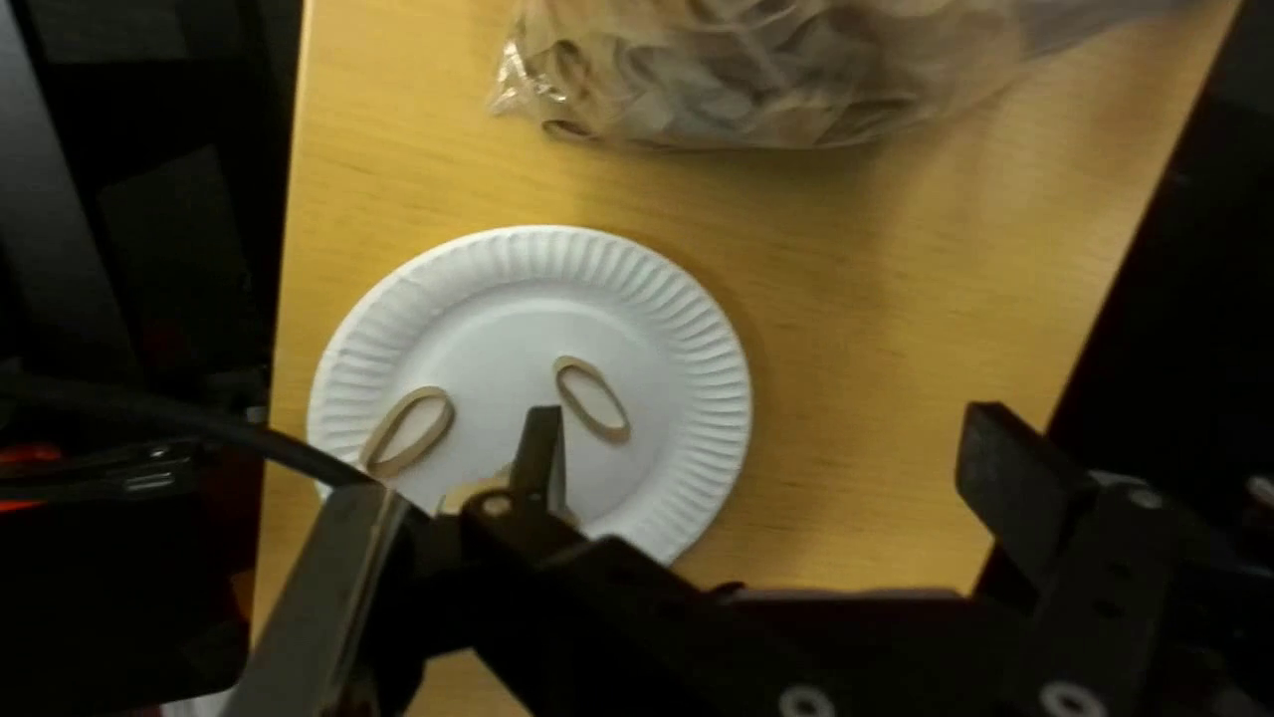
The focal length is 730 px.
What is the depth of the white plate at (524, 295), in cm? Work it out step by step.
True span ≈ 21.8 cm
Edge pixels: (336, 332), (751, 423)
Apparent span = √((751 − 336)² + (423 − 332)²) = 425 px
Depth = focal length × true span / apparent span = 730 × 21.8 / 425 = 37.4 cm
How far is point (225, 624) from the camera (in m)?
0.387
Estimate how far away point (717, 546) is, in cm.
44.3
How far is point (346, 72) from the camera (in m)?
0.307
